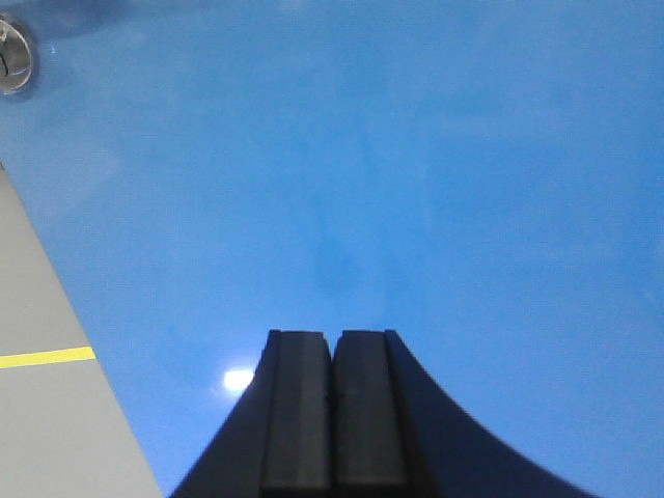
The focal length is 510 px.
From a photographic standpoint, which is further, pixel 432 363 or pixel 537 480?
pixel 432 363

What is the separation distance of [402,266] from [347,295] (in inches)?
2.31

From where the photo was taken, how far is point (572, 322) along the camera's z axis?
450 millimetres

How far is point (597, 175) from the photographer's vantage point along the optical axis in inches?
15.47

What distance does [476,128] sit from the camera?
15.26 inches

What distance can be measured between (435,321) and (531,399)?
0.128 metres

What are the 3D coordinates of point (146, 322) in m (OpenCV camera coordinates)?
(-0.180, 0.087, 0.506)

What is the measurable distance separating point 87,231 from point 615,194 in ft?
1.429

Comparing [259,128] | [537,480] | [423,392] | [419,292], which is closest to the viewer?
[537,480]

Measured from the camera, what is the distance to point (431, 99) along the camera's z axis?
37.9 cm

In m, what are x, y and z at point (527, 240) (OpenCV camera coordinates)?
(0.159, 0.006, 0.422)

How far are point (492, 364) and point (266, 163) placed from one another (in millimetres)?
276

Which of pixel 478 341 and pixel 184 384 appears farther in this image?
pixel 184 384

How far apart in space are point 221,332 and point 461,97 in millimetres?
310

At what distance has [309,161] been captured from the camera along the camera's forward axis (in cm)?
41.2

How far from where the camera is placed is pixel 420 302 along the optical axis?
1.509ft

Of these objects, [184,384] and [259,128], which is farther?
[184,384]

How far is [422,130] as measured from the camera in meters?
0.392

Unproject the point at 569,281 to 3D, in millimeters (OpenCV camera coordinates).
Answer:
(198, 40, 434)

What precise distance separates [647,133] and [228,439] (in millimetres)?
398

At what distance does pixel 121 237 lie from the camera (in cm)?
45.9

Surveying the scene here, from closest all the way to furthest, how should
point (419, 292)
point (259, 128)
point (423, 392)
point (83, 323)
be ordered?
point (423, 392), point (259, 128), point (419, 292), point (83, 323)

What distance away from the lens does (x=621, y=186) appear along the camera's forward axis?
39.2 centimetres
